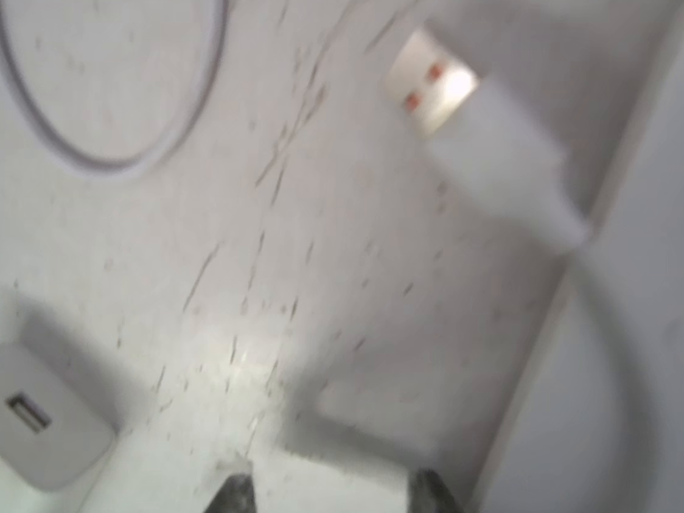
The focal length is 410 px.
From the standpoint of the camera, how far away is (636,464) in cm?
7.7

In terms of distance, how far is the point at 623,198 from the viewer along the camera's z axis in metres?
0.068

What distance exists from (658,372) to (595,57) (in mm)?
52

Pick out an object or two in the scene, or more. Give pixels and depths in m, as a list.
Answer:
- loose USB plug [447, 89]: 0.075 m

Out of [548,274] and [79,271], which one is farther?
[79,271]

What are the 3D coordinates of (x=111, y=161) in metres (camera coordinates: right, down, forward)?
(-0.058, -0.022, 0.102)

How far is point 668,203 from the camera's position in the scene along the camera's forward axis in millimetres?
67

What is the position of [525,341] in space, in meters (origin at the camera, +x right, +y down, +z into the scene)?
(0.037, 0.016, 0.085)

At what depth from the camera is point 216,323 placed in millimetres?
104

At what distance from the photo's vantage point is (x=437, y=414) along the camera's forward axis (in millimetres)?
93

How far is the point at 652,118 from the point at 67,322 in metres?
0.142

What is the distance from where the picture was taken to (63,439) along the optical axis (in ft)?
0.369

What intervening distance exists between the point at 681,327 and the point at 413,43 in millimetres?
65

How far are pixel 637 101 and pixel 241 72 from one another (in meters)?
0.076

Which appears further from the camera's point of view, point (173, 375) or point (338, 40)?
point (173, 375)

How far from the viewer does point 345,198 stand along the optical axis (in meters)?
0.089

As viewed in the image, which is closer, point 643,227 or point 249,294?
point 643,227

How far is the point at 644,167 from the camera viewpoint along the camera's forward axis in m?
0.067
